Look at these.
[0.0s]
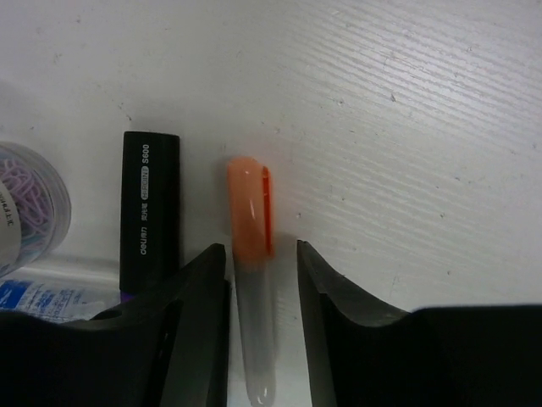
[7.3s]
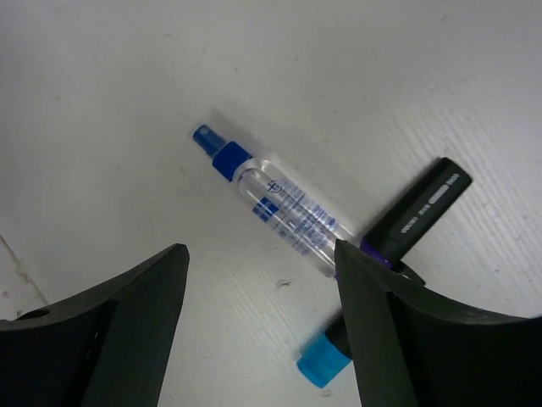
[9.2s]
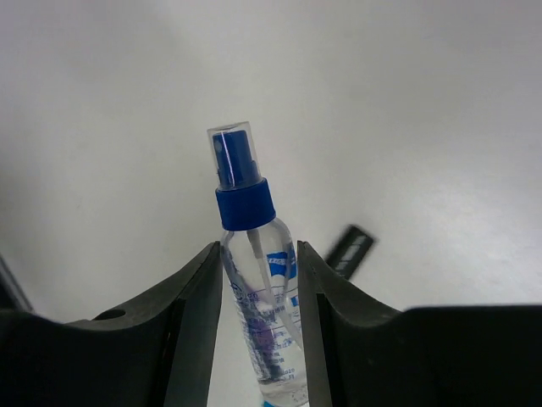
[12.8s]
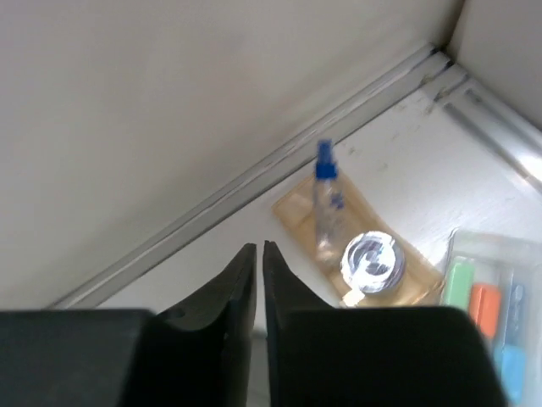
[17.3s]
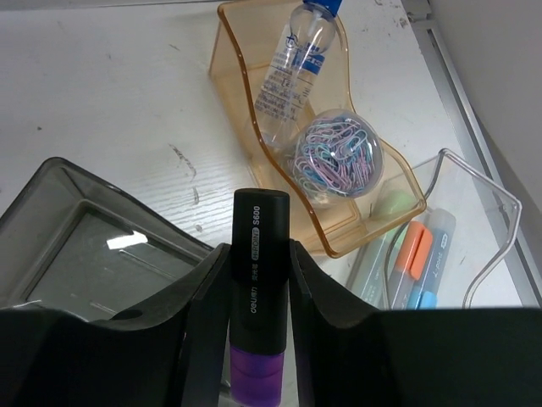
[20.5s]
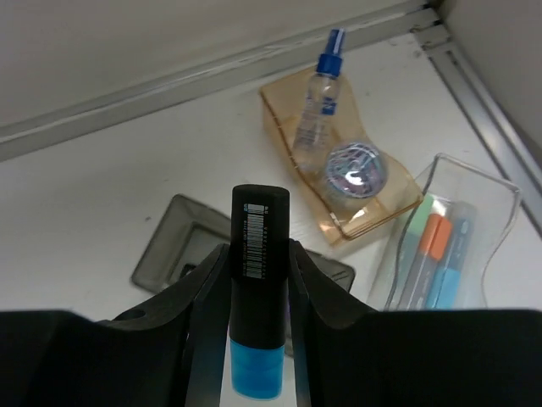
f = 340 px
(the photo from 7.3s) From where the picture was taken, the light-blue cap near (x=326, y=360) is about 228 millimetres away.
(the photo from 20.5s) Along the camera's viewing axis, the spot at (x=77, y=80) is 347 millimetres out.
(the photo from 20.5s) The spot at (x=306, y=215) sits 340 millimetres from the camera.
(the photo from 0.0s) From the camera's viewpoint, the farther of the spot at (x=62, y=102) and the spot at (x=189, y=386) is the spot at (x=62, y=102).
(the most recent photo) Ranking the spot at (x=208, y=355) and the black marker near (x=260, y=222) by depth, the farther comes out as the black marker near (x=260, y=222).
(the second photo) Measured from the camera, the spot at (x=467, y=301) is 222 millimetres away.
